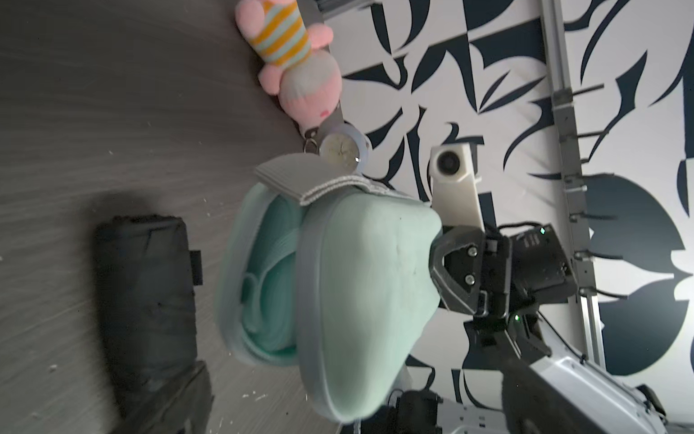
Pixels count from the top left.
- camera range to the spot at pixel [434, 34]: 0.66m.
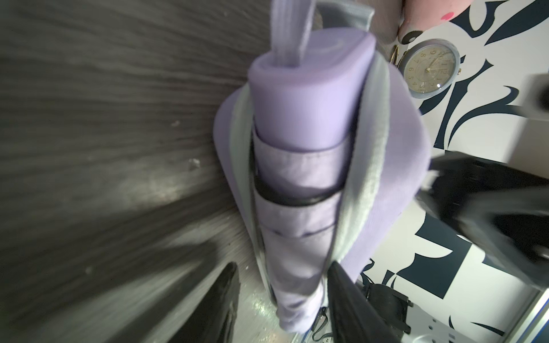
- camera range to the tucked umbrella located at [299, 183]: 0.06m.
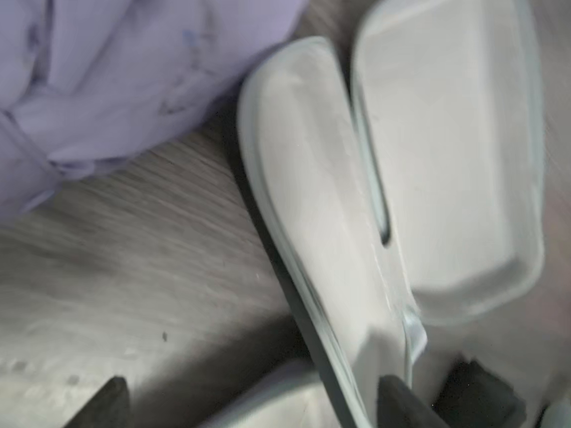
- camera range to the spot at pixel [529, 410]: 0.40m.
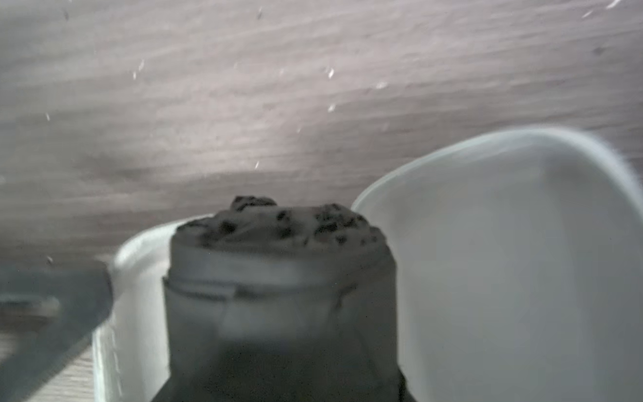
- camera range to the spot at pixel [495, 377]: 0.12m.
